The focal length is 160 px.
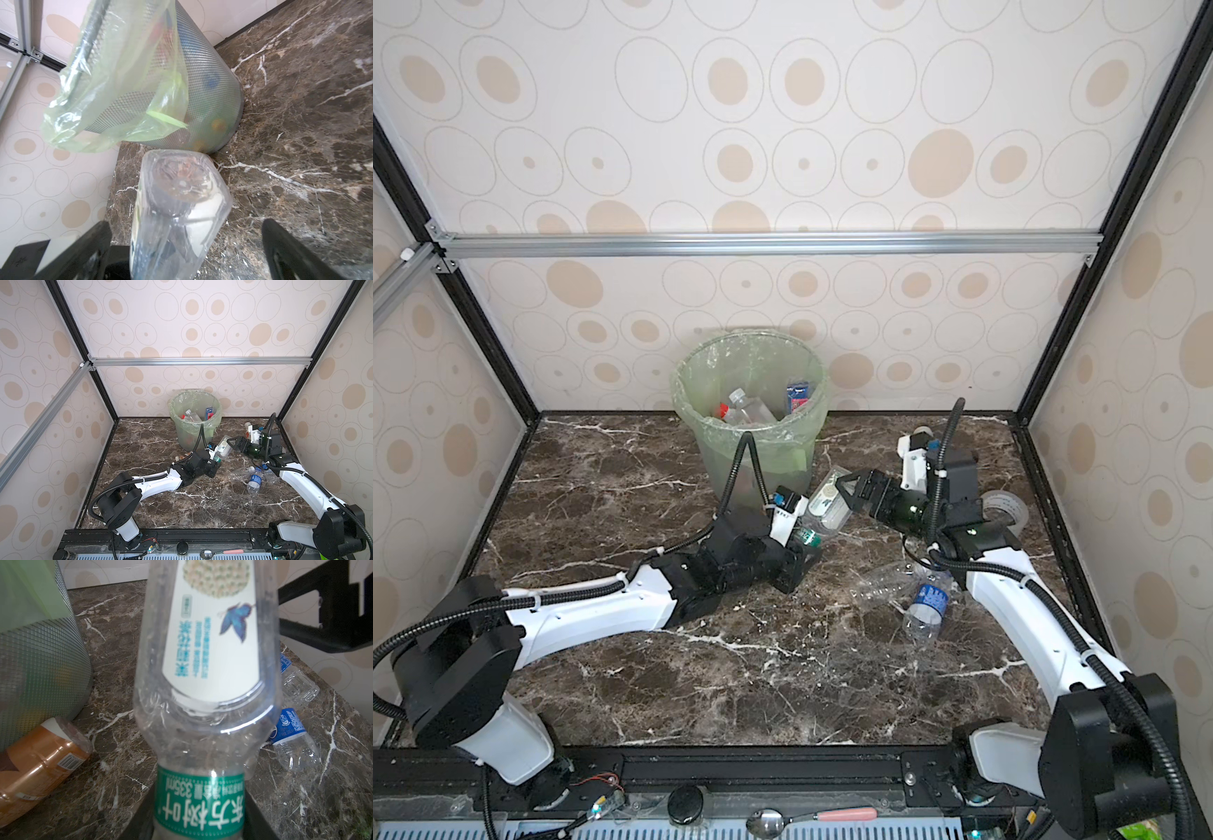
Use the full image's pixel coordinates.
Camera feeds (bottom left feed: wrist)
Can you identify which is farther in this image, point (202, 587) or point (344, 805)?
point (344, 805)

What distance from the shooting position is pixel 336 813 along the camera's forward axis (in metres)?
0.244

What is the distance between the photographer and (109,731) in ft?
0.784

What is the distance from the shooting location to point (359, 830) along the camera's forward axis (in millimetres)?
238

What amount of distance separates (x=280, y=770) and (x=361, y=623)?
23.1 cm

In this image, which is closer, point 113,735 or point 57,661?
point 57,661

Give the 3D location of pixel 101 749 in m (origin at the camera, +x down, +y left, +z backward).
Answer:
(0.064, 0.117, -0.225)

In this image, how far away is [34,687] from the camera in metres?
0.160

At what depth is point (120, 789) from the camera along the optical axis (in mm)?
208

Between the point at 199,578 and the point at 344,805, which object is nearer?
the point at 199,578

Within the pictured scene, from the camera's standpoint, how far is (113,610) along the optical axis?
36.5 centimetres

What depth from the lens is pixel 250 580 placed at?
6.5cm

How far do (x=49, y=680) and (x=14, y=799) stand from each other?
4.15 inches

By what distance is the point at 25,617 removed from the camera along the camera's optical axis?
0.380 ft

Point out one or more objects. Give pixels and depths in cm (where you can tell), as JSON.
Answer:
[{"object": "clear bottle", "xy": [207, 676]}, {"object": "brown-labelled bottle", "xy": [30, 768], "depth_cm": 15.4}]

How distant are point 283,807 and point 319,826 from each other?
0.063 meters

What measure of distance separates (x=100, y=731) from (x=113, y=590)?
0.340m

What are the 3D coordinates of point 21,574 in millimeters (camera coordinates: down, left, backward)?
(-72, 101, -102)
